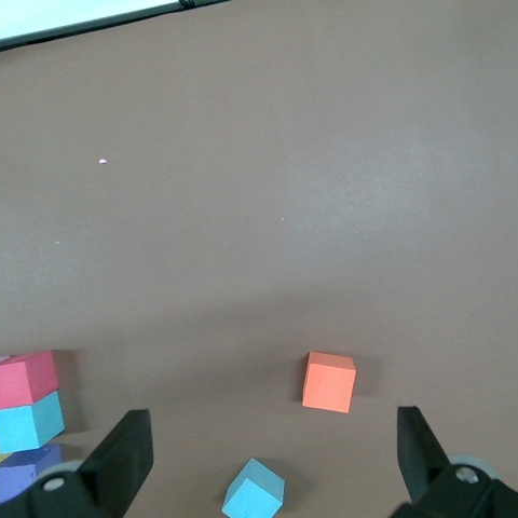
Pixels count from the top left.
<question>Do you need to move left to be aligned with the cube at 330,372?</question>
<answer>no</answer>
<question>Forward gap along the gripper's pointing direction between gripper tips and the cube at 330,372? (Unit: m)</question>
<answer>around 0.374 meters</answer>
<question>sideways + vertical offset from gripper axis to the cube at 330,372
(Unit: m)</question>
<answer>0.050 meters to the right / 0.132 meters down</answer>
